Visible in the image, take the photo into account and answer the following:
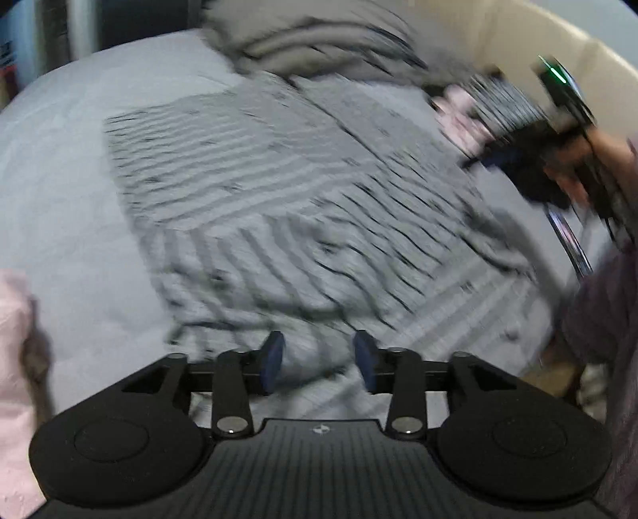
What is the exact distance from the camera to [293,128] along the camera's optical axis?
1.465 feet

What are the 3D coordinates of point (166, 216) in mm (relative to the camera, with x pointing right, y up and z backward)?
(-175, 56, -301)

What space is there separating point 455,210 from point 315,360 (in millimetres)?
300

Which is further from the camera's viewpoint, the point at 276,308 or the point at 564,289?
the point at 564,289

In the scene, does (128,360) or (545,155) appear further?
(545,155)

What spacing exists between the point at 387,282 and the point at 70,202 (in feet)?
1.378

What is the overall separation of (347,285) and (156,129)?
41.0cm

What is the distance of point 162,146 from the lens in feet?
1.248

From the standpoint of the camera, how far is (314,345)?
24.0 cm

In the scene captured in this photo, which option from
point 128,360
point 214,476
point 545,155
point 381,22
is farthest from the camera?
point 381,22

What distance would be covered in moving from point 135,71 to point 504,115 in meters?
0.991

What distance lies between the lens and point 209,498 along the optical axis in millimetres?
37

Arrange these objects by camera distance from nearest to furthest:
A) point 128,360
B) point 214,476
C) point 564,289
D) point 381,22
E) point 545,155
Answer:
point 214,476 < point 128,360 < point 545,155 < point 564,289 < point 381,22

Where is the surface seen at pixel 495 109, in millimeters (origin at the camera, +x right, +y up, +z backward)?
(368, 330, -488)

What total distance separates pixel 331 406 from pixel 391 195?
0.273 metres

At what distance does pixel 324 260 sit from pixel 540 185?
0.476 meters

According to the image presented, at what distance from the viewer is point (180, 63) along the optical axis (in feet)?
2.187

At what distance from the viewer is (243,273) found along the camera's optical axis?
0.896 ft

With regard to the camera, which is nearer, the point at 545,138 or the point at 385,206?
the point at 545,138

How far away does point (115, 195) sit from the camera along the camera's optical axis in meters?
0.309

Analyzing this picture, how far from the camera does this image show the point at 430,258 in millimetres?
325

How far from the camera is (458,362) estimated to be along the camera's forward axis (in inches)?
3.38

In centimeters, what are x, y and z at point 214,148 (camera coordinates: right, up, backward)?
(-15.2, 16.6, -38.1)
